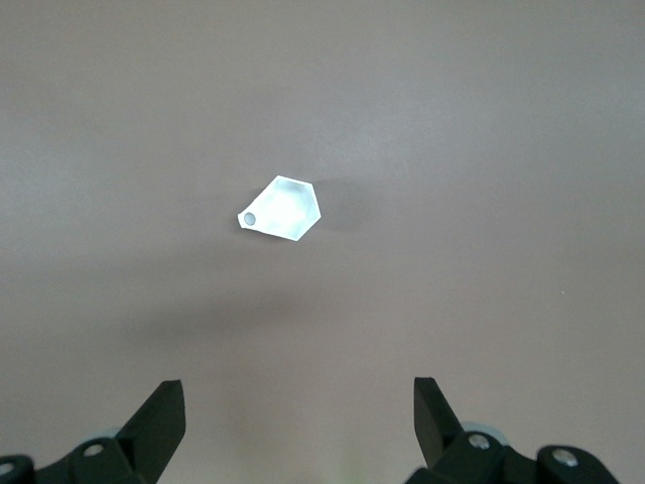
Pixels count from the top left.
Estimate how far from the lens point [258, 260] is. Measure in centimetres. 61.3 centimetres
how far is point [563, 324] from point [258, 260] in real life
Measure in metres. 0.513 metres
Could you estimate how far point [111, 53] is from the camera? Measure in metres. 0.560 metres
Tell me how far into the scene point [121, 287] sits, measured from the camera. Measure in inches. 24.2 inches
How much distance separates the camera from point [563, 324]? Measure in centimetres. 64.2 centimetres
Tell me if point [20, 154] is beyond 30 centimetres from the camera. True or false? true
